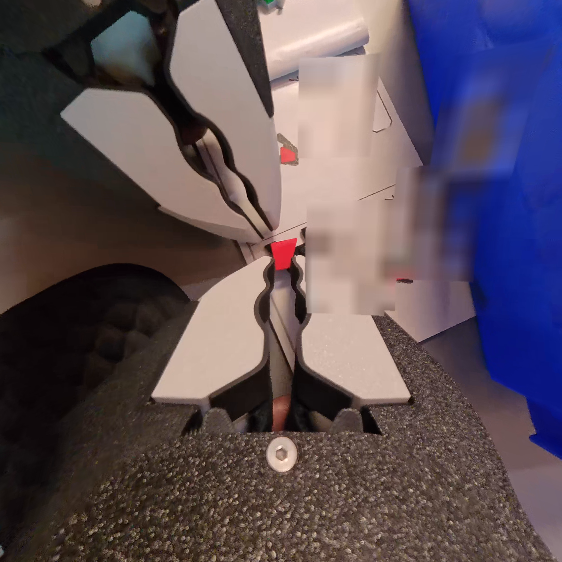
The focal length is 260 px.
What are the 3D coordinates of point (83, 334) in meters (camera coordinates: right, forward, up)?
(-0.101, 0.136, -0.027)

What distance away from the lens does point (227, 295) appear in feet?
0.32

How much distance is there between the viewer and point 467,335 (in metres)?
0.15

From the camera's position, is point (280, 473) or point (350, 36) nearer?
point (280, 473)

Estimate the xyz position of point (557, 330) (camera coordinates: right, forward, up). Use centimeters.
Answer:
(11.1, 10.0, -1.9)

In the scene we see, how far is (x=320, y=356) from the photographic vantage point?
74mm

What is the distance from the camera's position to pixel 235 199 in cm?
15.9

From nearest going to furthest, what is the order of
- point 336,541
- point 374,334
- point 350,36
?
point 336,541
point 374,334
point 350,36

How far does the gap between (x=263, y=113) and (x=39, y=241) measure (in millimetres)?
154

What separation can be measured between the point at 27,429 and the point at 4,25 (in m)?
0.16

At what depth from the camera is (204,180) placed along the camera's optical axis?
111 mm

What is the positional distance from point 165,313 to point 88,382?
0.05m

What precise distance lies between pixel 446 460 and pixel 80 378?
0.16m

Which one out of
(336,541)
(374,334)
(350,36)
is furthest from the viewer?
(350,36)

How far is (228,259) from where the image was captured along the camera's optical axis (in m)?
0.16

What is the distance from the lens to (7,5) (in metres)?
0.07

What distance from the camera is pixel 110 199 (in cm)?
16.1

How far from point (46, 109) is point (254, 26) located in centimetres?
7.5

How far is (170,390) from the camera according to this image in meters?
0.07

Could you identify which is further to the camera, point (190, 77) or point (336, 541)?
point (190, 77)

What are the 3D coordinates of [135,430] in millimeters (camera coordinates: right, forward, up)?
(-32, 58, -33)

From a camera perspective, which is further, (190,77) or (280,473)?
(190,77)

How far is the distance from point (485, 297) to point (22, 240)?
10.71 inches
